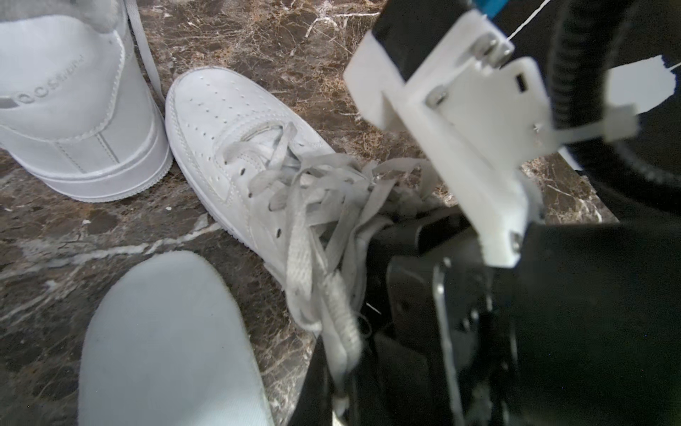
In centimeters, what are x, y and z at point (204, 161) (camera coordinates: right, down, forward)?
(-8.2, -2.7, 15.0)

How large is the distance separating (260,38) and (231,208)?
0.708 ft

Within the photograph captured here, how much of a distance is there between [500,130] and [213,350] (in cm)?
17.3

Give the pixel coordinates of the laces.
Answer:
(313,191)

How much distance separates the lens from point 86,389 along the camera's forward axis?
122mm

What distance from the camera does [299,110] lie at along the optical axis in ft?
0.792

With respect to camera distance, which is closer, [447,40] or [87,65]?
[447,40]

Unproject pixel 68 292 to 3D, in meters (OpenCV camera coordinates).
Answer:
(-0.159, 0.048, 0.142)

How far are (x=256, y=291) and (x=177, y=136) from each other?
0.115 meters

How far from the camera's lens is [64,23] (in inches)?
3.58

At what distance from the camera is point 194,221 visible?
0.176m

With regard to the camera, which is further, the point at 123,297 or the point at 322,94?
the point at 322,94

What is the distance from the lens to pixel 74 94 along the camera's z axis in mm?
102

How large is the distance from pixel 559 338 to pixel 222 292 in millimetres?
162

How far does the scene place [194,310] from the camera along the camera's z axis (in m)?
0.148

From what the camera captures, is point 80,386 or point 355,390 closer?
point 355,390

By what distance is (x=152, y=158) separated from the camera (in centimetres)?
15.6

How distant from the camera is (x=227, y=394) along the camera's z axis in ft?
0.441
